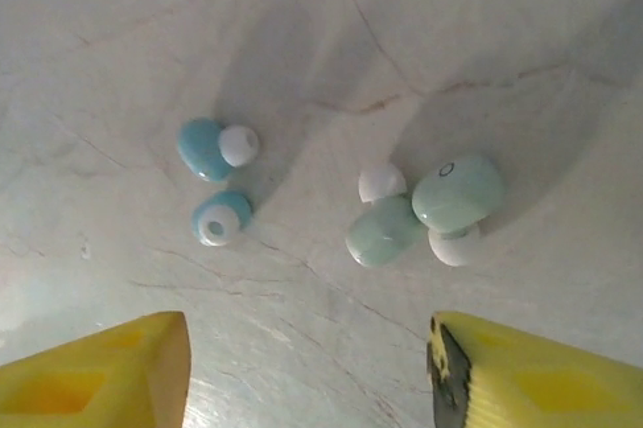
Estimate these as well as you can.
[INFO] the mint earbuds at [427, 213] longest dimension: 0.025 meters
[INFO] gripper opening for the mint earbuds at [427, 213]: 0.016 meters
